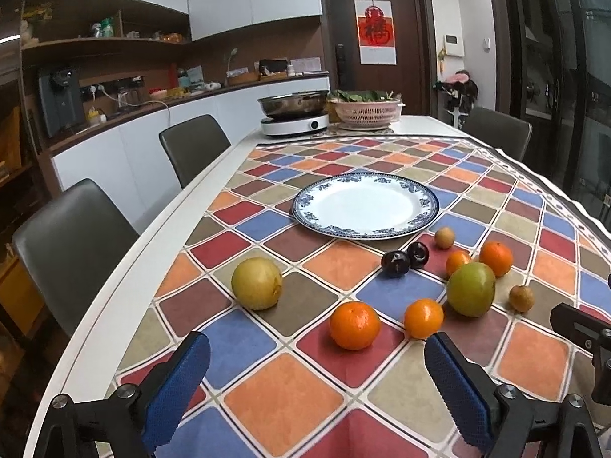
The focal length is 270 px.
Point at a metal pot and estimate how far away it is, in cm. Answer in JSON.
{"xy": [296, 105], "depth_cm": 80.2}
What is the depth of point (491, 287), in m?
0.198
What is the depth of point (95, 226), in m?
0.603
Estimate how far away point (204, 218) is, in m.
0.429
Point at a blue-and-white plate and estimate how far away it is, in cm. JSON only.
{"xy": [351, 205], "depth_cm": 40.5}
